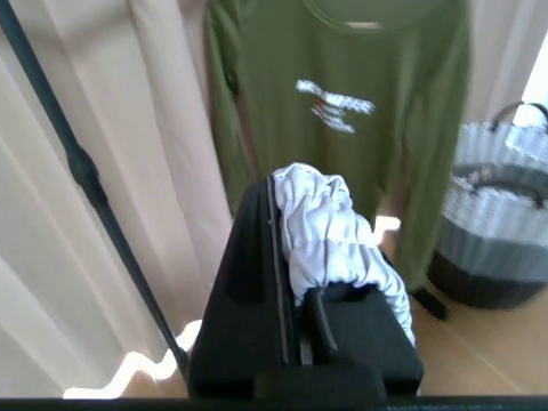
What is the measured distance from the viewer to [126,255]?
0.653 meters

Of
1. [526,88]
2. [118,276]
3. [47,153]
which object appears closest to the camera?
[47,153]

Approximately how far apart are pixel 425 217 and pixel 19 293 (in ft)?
2.968

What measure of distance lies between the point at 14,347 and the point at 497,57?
165.3cm

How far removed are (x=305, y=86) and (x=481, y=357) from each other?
3.122 feet

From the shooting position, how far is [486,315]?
1.204m

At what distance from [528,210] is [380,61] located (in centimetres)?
58.7

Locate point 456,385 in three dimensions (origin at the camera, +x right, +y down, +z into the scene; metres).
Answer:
(0.500, 0.495, 1.044)

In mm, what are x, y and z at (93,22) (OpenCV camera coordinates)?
(-302, -307, 607)

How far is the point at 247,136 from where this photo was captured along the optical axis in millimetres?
829

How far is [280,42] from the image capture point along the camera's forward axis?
0.653 metres

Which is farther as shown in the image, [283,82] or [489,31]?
[489,31]

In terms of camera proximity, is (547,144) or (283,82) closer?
(283,82)

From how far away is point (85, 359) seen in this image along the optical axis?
41.70 inches

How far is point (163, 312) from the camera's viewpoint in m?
1.149

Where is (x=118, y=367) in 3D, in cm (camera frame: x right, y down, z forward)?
(-50.9, 52.9, 119.1)

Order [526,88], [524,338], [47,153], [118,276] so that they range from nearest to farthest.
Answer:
1. [47,153]
2. [118,276]
3. [524,338]
4. [526,88]

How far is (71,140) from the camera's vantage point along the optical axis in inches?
19.45

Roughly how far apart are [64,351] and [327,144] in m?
0.884

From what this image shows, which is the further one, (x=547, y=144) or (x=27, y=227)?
(x=547, y=144)

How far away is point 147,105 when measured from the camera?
28.78 inches

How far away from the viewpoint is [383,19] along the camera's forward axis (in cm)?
58.7

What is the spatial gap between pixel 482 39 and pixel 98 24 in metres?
1.080
